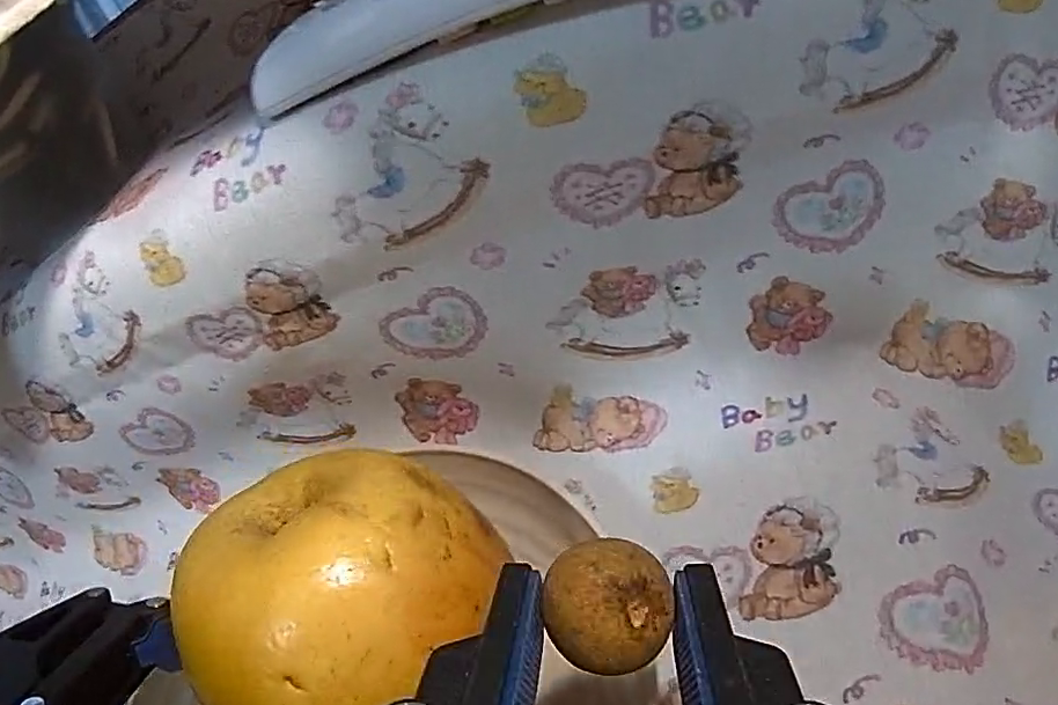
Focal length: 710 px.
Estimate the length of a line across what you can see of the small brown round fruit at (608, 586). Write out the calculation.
Physical span ≈ 2.4 cm
Edges: (608, 537), (608, 676)
Apparent span = 676 - 537 = 139 px
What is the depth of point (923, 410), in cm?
22.7
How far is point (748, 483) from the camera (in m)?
0.22
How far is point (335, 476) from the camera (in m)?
0.16
